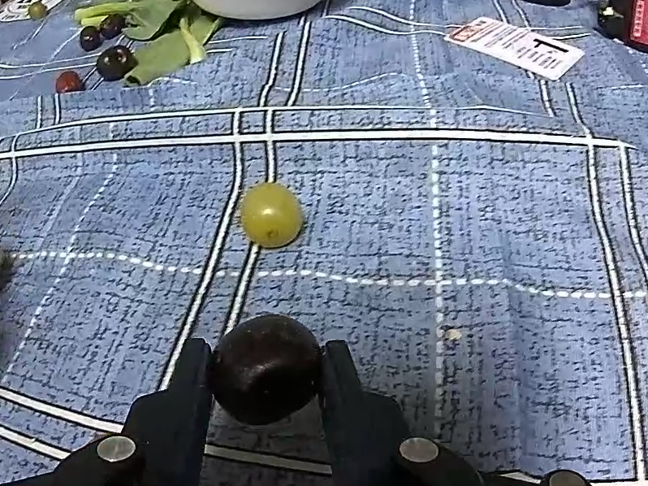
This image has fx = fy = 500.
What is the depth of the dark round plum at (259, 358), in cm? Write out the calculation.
True span ≈ 2.4 cm
Opposite edges: (238, 325), (293, 412)
Apparent span = √((293 - 238)² + (412 - 325)²) = 103 px
Depth = focal length · true span / apparent span = 500 · 2.4 / 103 = 11.7 cm
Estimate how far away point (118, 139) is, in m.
0.264
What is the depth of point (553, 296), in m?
0.152
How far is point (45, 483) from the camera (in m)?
0.069
